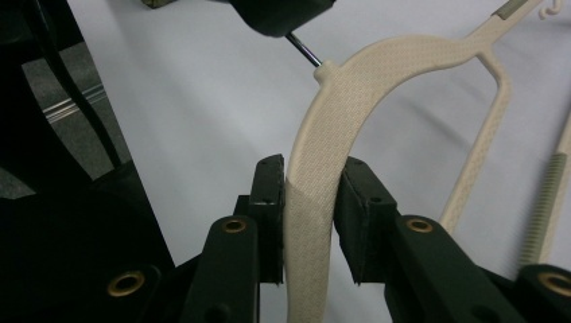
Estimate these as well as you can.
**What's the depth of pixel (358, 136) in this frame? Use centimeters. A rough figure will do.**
~17 cm.

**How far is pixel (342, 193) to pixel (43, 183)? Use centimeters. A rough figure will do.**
~43 cm.

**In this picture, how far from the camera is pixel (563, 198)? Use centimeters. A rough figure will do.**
~14 cm.

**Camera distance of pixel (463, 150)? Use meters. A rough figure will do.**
~0.16 m.

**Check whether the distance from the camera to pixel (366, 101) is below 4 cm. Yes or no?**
No.

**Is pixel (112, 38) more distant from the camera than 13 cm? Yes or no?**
Yes.

